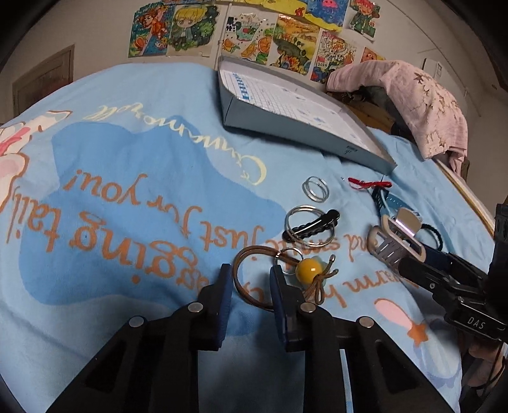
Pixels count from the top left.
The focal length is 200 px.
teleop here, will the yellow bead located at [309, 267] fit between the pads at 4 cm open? yes
